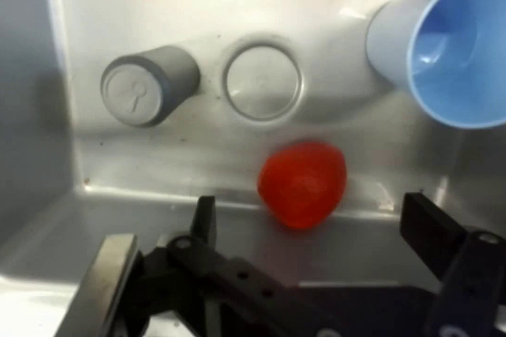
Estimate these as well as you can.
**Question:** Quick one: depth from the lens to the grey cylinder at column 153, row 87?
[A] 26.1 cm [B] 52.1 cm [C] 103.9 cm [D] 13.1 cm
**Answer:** D

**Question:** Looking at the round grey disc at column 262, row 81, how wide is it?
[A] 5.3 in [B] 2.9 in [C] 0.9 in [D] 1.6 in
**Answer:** D

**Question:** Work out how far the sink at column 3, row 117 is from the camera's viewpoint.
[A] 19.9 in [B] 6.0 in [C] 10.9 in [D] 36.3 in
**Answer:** B

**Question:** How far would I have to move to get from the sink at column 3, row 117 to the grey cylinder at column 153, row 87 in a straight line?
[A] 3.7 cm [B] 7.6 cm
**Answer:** B

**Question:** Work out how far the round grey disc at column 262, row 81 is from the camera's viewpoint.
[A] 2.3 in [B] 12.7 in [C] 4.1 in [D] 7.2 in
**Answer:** D

